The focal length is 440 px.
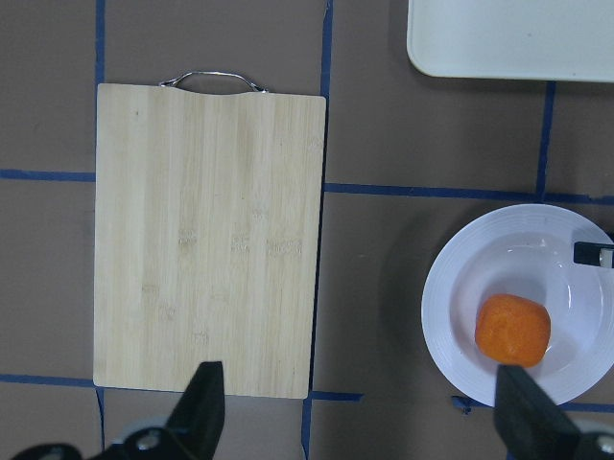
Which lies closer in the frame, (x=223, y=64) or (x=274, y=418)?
(x=223, y=64)

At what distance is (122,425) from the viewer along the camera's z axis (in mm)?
517

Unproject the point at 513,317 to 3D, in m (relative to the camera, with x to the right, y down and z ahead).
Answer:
(0.202, 0.085, 0.440)

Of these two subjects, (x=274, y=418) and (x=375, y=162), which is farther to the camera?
(x=274, y=418)

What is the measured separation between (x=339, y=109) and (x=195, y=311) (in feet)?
0.886

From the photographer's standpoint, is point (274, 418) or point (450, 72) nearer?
point (450, 72)

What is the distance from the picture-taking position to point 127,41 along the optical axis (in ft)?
1.539

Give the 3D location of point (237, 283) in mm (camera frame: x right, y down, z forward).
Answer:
(-79, 56, 486)

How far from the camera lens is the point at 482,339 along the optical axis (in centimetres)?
45.1

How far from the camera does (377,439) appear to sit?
0.515 meters

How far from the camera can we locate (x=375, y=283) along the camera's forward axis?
0.496 metres

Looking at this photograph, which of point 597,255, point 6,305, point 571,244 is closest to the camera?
point 597,255

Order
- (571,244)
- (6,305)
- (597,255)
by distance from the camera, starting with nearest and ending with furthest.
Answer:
(597,255)
(571,244)
(6,305)

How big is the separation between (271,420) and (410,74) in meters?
0.415

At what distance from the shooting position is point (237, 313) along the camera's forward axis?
1.604 ft

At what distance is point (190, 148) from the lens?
0.474 metres

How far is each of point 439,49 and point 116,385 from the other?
50.9 cm

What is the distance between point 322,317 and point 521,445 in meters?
0.378

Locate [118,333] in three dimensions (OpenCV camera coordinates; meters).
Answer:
(-0.212, 0.113, 0.495)

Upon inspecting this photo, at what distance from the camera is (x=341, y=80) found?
18.59 inches

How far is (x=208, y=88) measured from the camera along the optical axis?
47.4cm

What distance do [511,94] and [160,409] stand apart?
52.5 cm

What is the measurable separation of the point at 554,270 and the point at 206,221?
38.0cm
